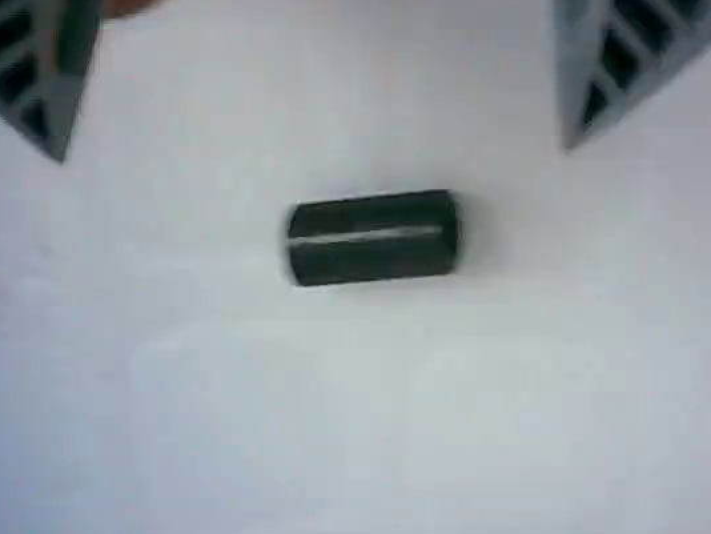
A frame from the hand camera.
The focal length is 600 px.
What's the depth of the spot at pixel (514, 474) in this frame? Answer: 20.5 centimeters.
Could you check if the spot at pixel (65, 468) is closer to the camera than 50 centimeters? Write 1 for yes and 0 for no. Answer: 1
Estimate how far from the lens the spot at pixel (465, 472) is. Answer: 20.7 centimeters.
